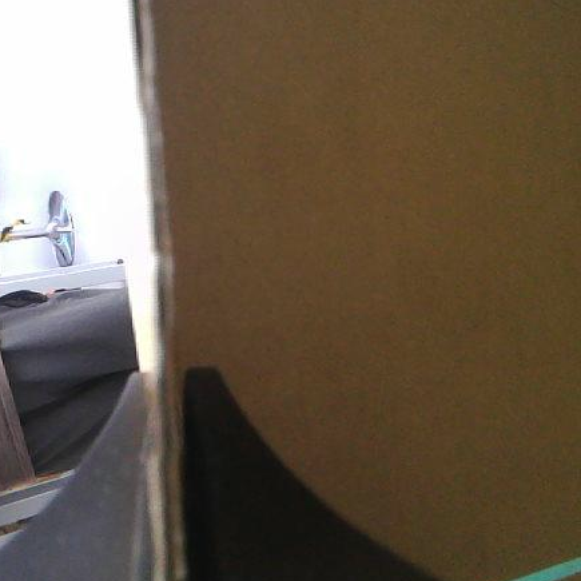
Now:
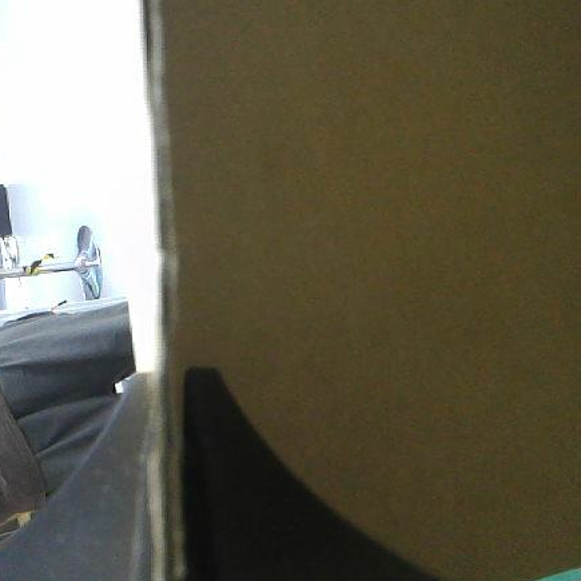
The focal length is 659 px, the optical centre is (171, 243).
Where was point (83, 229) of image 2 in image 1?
[54, 194]
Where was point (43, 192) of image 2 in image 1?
[12, 155]
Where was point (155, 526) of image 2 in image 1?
on the gripper
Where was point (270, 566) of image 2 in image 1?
on the gripper
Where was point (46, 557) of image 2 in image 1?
on the gripper
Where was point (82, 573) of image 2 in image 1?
on the gripper
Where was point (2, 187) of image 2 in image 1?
out of view
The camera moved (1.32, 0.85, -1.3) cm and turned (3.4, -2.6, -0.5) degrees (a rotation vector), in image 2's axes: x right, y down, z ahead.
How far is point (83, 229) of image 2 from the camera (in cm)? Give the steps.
Same point in image 1: (54, 194)
Lens distortion: small
Corrected for the turn = (54, 194) rotated by (-3.4, 2.6, 0.5) degrees = (85, 233)
Shift in y = 233 - 229 = 4 px, too small to triangulate
Depth by eye ≈ 306.9 cm
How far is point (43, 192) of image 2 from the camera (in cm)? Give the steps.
Same point in image 1: (12, 155)
Lens distortion: small
Corrected for the turn = (12, 155) rotated by (-3.4, 2.6, 0.5) degrees = (45, 194)
Shift in x = 45 - 43 = 2 px, too small to triangulate
Depth by eye ≈ 342.5 cm
